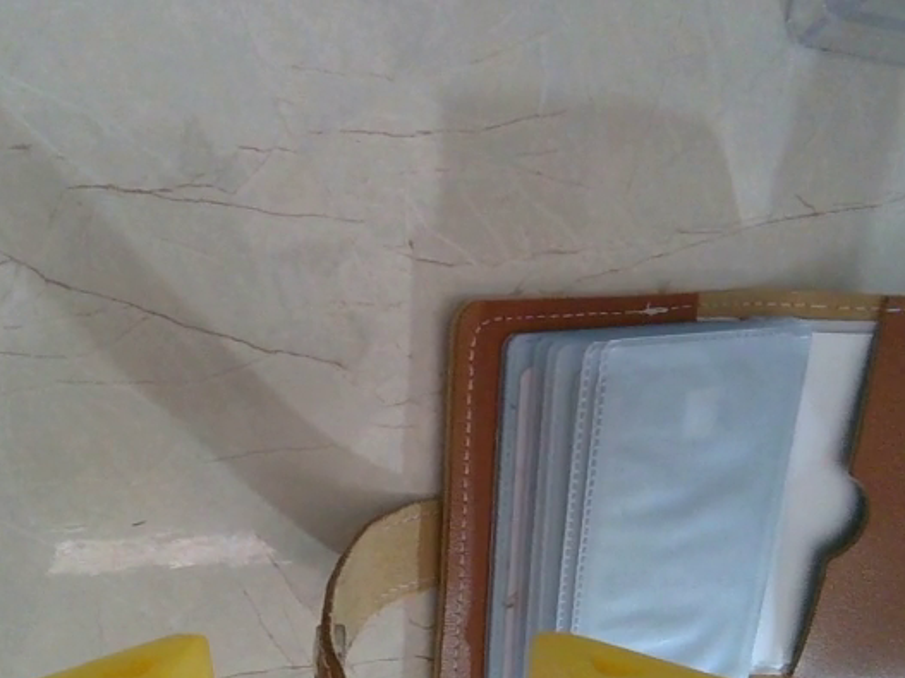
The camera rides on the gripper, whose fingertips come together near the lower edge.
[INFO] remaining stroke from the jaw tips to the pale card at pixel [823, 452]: 7.0 cm
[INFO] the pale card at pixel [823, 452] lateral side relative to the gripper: right
